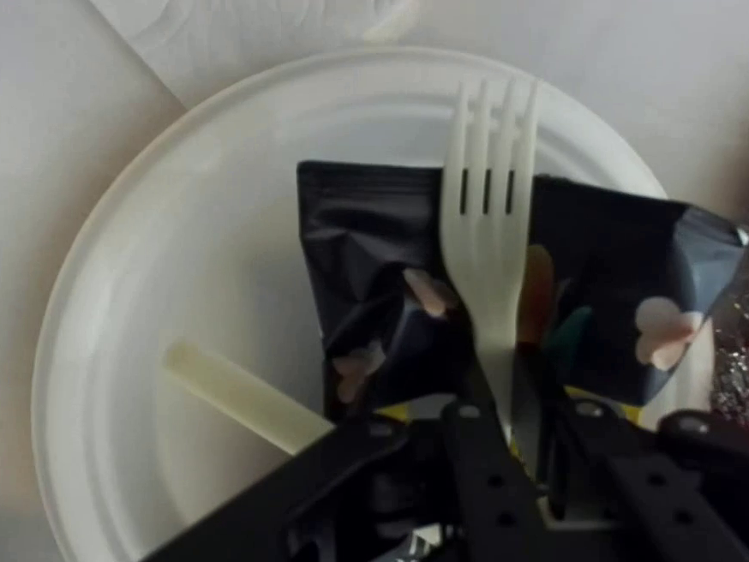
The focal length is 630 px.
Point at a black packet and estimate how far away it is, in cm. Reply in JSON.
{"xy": [596, 257], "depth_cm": 14.9}
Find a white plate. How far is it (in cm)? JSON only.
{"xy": [79, 343], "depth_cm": 17.7}
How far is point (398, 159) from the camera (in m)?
0.204
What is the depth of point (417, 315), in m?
0.154
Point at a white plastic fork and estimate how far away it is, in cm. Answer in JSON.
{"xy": [488, 249], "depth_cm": 15.8}
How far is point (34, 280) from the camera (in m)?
0.187
